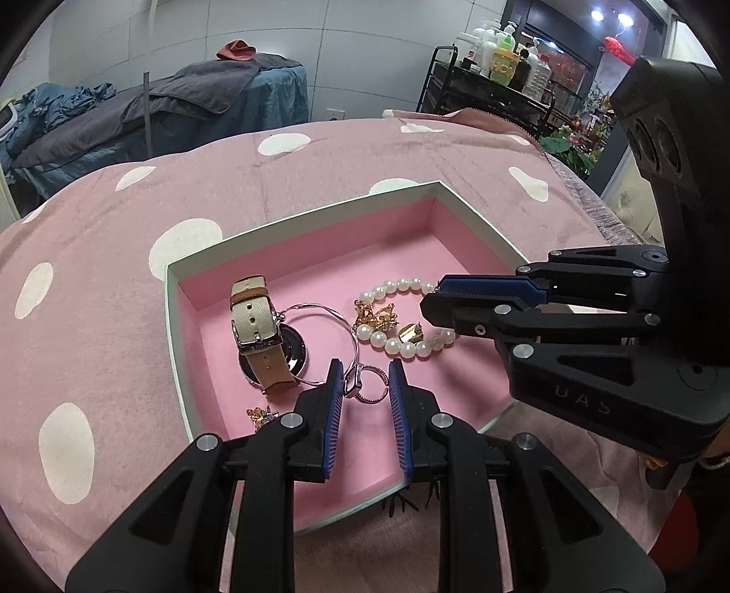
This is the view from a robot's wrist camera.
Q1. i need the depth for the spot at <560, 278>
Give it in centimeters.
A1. 11.2 centimeters

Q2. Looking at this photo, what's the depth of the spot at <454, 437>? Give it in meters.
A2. 0.068 meters

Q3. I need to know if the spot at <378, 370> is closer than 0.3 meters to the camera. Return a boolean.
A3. True

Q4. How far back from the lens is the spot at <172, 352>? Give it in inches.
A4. 4.0 inches

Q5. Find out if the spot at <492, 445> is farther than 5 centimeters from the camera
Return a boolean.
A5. True

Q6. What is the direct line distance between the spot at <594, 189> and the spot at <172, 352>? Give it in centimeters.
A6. 203.8 centimeters

